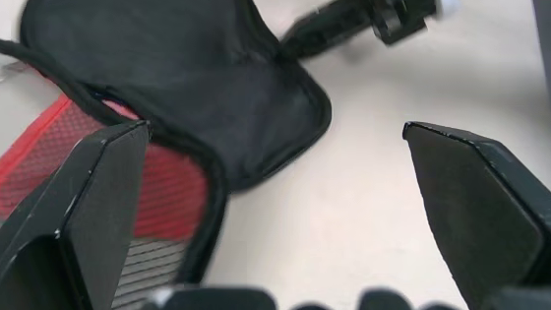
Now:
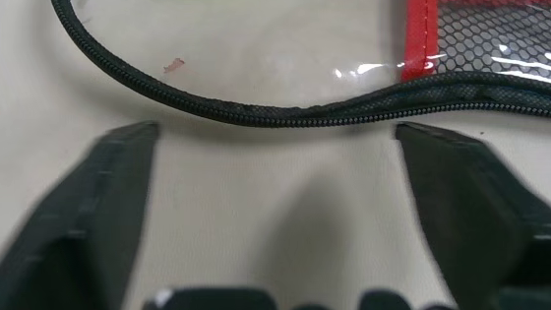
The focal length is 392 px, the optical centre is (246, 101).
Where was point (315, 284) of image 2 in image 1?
out of view
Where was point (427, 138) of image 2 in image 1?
on the gripper
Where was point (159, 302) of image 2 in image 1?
on the gripper
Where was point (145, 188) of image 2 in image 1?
on the gripper
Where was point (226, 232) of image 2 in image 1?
out of view
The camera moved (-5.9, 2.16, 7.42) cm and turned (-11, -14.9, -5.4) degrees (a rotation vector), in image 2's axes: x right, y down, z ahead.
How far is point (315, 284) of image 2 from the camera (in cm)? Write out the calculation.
Match in image 1: out of view, so can't triangulate
Depth ≈ 10.3 cm
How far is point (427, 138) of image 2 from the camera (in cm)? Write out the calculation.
Match in image 1: it moves with the camera, so can't triangulate
Depth ≈ 8.9 cm
